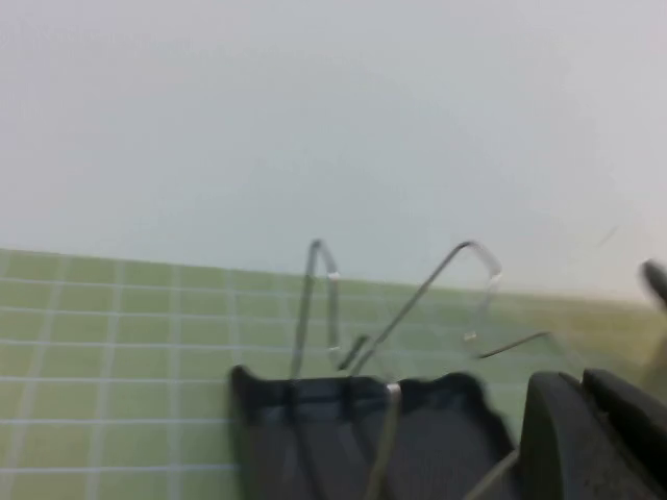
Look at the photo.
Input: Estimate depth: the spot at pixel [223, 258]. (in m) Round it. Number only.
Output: 0.64
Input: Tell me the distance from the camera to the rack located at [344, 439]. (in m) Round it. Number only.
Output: 0.47
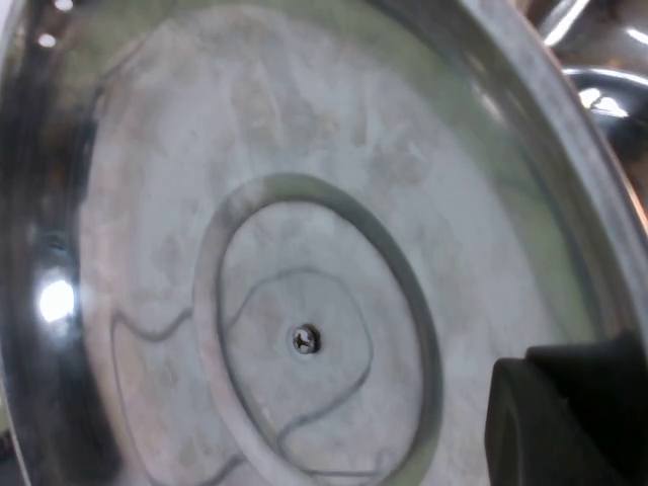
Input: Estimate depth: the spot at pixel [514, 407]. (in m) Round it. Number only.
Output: 0.09
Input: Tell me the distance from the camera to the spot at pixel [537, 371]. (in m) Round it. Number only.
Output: 0.10
